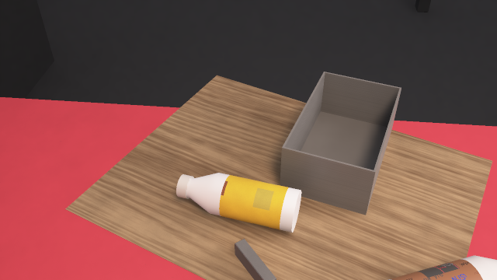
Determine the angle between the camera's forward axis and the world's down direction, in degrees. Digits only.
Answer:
50
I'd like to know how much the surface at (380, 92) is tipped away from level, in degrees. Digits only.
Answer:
90
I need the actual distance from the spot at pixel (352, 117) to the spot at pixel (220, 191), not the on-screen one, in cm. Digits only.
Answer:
29.2
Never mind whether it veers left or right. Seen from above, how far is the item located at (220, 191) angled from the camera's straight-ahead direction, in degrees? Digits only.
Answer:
73
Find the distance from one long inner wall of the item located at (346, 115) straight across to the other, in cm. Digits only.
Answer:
11.3
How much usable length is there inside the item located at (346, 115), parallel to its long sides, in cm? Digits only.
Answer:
19.0
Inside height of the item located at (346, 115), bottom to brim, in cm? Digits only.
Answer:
7.4
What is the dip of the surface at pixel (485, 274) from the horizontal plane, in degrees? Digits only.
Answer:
14
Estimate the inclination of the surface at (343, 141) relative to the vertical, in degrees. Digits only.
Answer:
90
